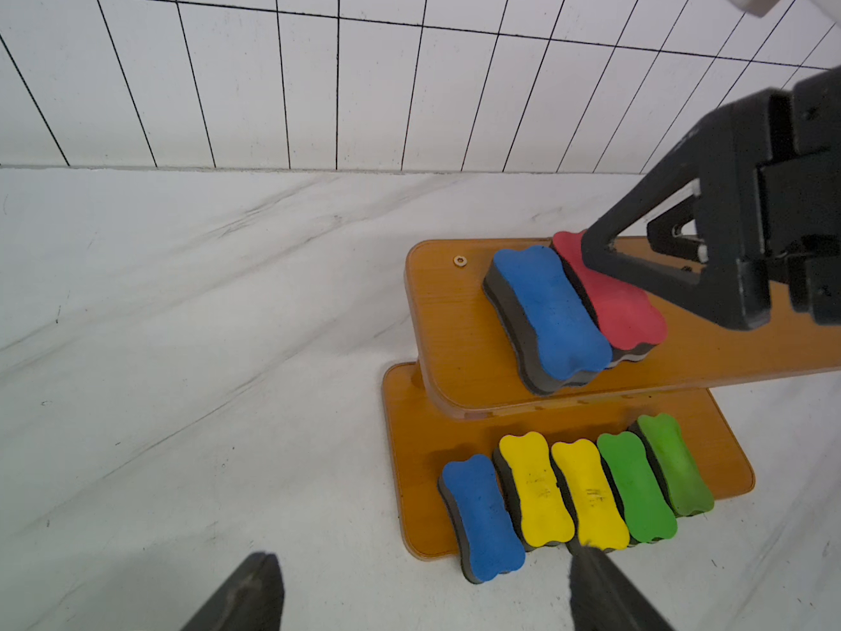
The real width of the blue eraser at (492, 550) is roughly 3.5 cm.
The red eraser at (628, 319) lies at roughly 20.6 cm from the camera.
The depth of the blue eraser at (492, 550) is 26.5 cm.
